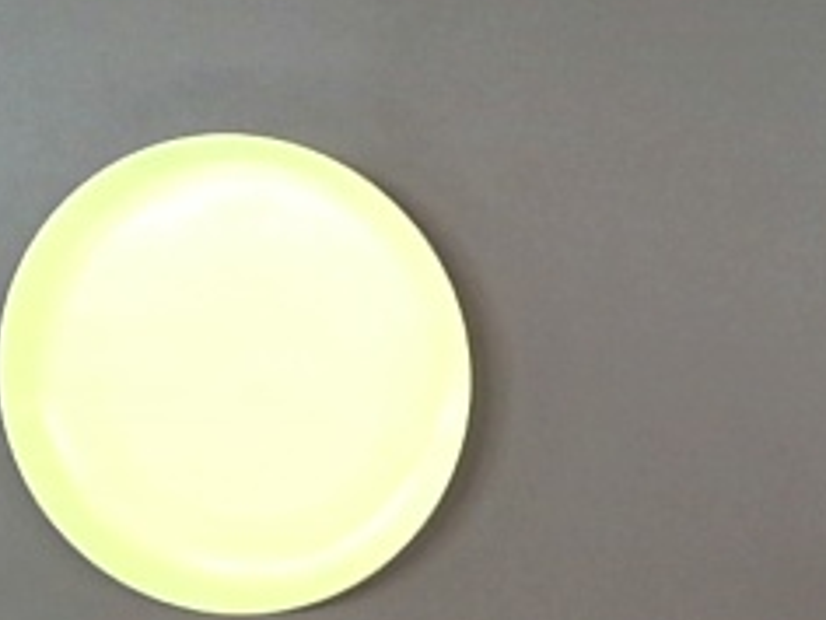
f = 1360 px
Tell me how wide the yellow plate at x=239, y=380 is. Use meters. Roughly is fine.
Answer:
0.19
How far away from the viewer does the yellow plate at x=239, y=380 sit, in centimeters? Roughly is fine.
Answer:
54
